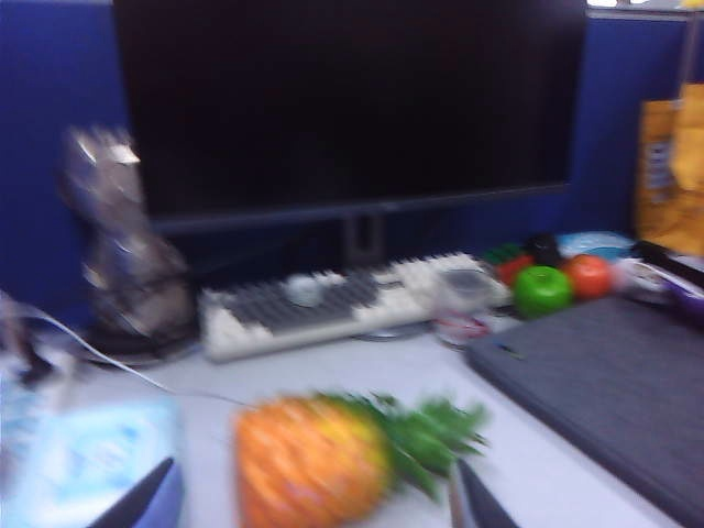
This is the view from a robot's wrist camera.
farther target (the gray bag @ (604, 397), the point at (488, 143))	point at (488, 143)
the point at (266, 230) depth (cm)	79
the point at (591, 30) distance from viewpoint (cm)	86
the point at (33, 254) z distance from camera (cm)	70
distance from the point at (193, 149) to the gray bag @ (604, 397) (cm)	53
the point at (92, 50) range from camera (cm)	64
the point at (33, 254) / the point at (102, 228) distance (cm)	16
